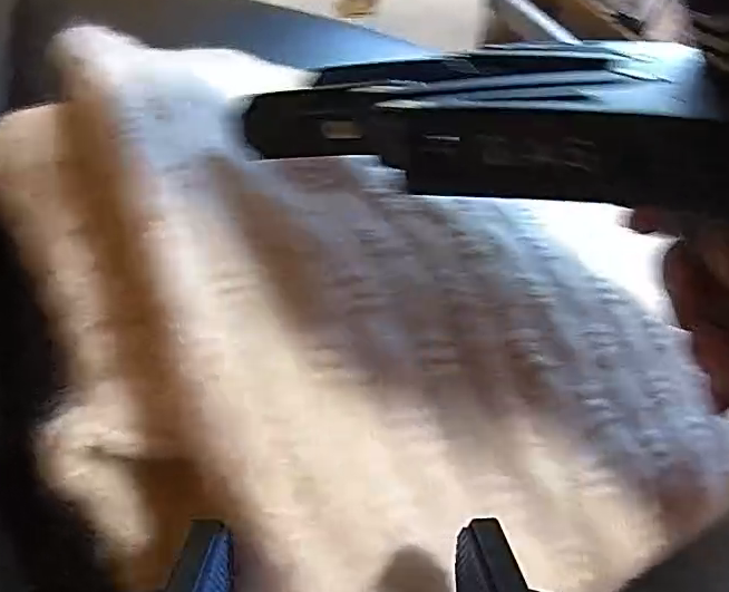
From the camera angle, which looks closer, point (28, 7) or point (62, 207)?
point (62, 207)

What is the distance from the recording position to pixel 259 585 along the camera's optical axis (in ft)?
0.400

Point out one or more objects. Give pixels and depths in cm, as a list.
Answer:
- white knit garment (352, 312): 18.1 cm

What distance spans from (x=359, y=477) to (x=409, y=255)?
79 millimetres

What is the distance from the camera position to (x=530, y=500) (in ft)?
0.539

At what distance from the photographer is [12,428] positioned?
0.498 ft

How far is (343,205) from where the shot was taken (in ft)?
0.682

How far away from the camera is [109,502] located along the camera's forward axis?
0.135 m

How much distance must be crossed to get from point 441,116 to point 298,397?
7.2 centimetres

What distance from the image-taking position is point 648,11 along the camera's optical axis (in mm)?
1397

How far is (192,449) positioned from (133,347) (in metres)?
0.033

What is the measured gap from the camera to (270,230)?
18.9 centimetres

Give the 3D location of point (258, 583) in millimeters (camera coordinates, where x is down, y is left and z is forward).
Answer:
(55, 20, 122)

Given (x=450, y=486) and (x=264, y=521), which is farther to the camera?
(x=450, y=486)

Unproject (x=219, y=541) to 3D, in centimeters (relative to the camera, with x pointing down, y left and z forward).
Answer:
(4.4, 2.6, 11.6)

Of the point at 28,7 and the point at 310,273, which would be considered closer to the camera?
the point at 310,273

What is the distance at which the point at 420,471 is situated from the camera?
155mm

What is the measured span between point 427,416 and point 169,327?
0.066m
